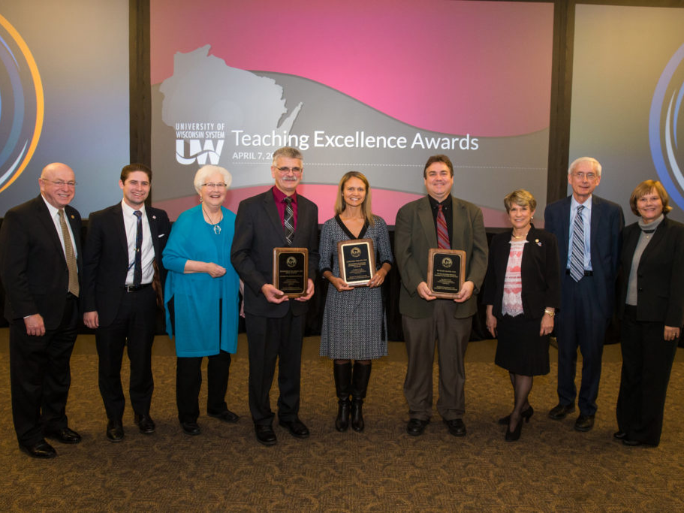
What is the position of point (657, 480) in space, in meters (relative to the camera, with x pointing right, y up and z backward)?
(1.77, -1.26, -2.75)

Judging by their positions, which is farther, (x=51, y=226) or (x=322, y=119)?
(x=322, y=119)

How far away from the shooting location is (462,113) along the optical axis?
225 inches

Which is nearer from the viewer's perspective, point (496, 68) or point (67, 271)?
point (67, 271)

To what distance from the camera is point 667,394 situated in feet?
13.8

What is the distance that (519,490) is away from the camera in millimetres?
2626

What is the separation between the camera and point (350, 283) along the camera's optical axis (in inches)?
123

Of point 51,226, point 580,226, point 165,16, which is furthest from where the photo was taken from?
point 165,16

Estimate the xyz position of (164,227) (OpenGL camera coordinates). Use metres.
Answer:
(-1.21, 0.20, -3.34)

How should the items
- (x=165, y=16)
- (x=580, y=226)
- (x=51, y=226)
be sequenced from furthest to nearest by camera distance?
(x=165, y=16) > (x=580, y=226) > (x=51, y=226)

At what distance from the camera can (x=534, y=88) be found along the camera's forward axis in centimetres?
569

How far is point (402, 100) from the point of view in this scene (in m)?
5.69

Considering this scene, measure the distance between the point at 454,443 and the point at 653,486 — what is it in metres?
1.10

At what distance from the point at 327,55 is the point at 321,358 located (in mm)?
3419

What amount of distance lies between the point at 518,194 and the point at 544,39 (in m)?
3.52

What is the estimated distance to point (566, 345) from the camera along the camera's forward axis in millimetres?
3611

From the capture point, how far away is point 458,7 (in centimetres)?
559

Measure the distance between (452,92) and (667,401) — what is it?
12.4 ft

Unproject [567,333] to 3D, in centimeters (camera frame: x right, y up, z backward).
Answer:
(165, -56, -358)

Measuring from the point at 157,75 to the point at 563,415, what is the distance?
211 inches

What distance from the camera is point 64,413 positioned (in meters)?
3.14

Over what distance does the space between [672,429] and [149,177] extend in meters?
4.00

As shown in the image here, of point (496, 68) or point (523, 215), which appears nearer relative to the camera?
point (523, 215)
